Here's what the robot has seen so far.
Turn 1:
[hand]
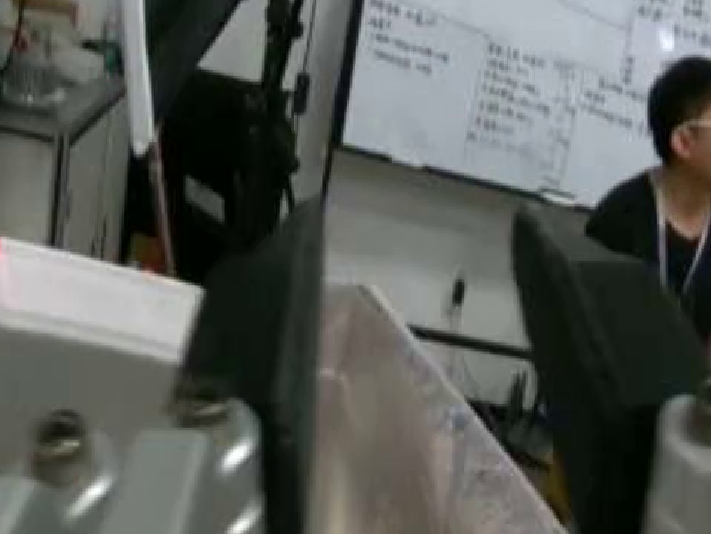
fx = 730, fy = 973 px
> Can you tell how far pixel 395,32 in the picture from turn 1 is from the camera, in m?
Roughly 2.15 metres.
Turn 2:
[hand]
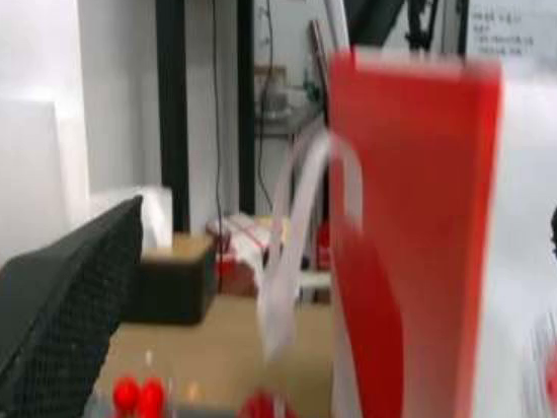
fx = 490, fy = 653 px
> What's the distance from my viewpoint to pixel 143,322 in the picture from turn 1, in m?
Roughly 0.33 metres.
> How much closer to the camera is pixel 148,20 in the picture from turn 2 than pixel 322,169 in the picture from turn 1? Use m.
1.43 metres.
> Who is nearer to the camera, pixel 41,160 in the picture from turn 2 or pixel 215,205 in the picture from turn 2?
Pixel 41,160 in the picture from turn 2.
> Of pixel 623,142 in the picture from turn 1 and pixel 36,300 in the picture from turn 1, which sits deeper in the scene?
Pixel 623,142 in the picture from turn 1.
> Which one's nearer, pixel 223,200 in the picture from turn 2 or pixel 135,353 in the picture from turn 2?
Pixel 135,353 in the picture from turn 2.
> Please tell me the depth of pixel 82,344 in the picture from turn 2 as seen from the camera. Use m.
Roughly 0.09 metres.
